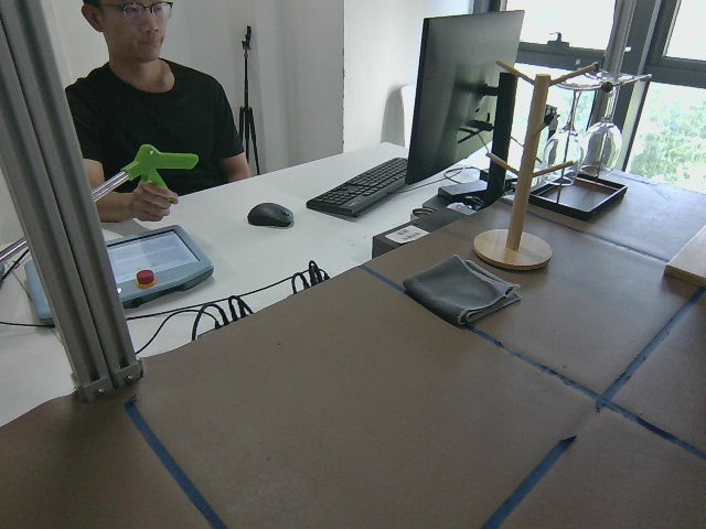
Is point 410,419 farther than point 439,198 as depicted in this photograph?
No

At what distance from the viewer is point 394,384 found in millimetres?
587

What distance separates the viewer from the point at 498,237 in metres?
0.89

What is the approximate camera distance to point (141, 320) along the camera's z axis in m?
0.85

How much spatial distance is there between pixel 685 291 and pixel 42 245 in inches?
33.27

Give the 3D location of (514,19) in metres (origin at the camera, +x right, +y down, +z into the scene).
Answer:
(0.362, -0.559, 1.153)

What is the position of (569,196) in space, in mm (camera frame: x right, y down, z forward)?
(452, -149, 1074)

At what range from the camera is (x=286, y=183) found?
1422 millimetres

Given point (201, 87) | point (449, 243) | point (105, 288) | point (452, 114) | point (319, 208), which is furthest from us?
point (201, 87)

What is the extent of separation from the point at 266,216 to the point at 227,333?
1.821 feet

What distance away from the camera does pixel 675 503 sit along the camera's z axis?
1.504 feet

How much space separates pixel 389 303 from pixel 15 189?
18.29 inches

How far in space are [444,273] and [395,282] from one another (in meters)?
0.07

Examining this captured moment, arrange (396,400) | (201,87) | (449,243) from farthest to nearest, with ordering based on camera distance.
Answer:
(201,87) → (449,243) → (396,400)

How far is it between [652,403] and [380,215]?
0.77 metres

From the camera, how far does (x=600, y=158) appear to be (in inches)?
45.47

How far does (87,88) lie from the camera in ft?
4.25

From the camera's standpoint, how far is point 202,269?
0.94 meters

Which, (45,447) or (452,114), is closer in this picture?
(45,447)

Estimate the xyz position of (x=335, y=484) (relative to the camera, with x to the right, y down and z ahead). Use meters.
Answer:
(-0.016, 0.199, 0.471)

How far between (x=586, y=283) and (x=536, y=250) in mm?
101

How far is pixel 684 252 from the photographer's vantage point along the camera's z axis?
84.8 centimetres

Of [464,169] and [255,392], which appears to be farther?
[464,169]
